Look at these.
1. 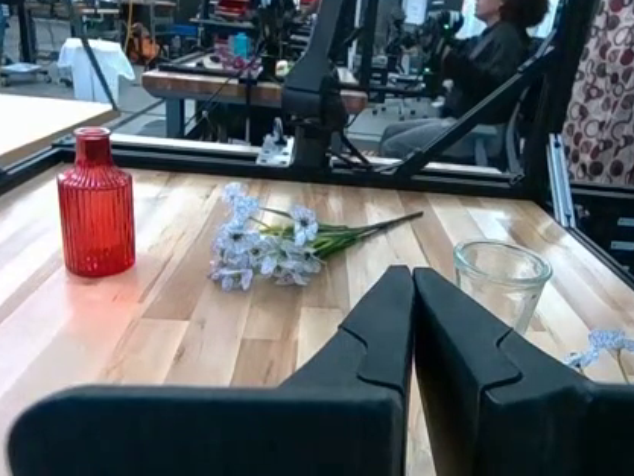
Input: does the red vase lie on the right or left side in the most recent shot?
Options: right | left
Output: left
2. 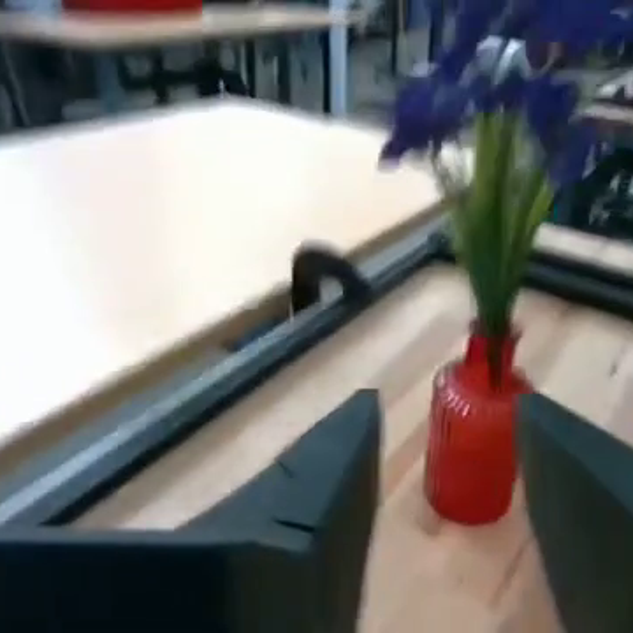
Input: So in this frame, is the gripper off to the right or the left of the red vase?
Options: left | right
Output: left
